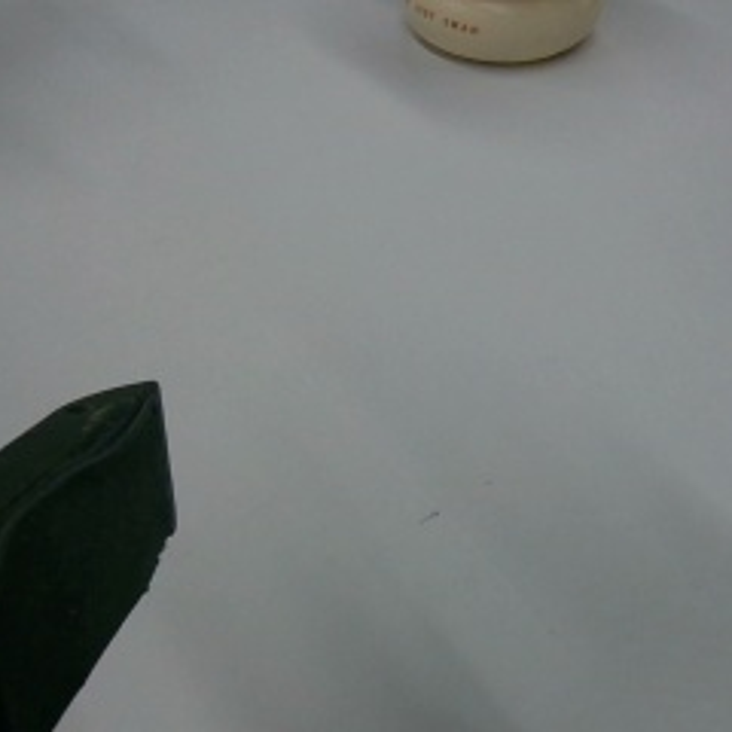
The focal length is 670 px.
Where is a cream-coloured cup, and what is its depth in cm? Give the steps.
Location: (495, 32)
Edges: (416, 32), (590, 32)
Span in the image = 590 - 416 = 174 px
Physical span: about 8.4 cm
Depth = focal length * physical span / span in the image = 670 * 8.4 / 174 = 32.3 cm
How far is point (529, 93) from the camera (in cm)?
31.1
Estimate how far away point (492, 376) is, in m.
0.208
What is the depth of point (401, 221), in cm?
25.4
